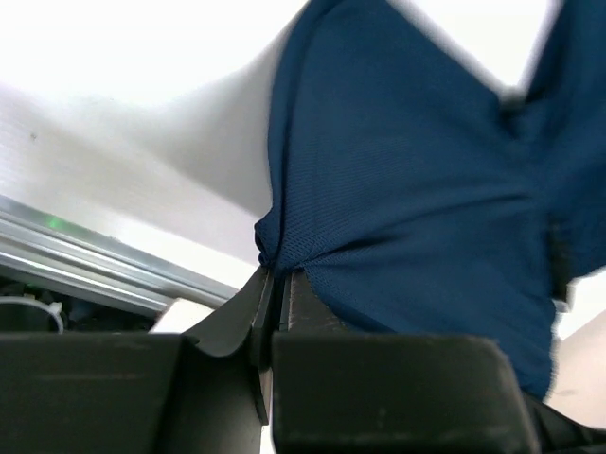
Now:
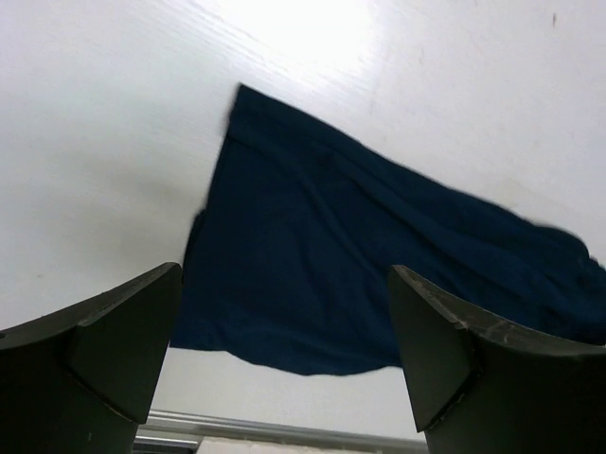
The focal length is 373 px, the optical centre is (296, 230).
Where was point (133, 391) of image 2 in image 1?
on the gripper
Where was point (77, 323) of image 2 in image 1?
on the gripper
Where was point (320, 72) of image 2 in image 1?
out of view
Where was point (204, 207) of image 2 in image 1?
out of view
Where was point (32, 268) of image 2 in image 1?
out of view
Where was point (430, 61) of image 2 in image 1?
out of view
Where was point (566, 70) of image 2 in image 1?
out of view
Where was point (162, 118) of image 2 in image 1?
out of view
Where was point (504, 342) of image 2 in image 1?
on the gripper
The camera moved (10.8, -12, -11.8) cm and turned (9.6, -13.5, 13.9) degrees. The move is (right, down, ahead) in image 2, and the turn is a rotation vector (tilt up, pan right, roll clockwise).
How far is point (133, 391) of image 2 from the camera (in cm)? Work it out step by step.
Match in image 1: it moves with the camera, so can't triangulate
Depth by eye ≈ 10.9 cm
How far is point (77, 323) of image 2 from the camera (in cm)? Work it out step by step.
Match in image 1: it moves with the camera, so can't triangulate
Depth by eye ≈ 8.5 cm
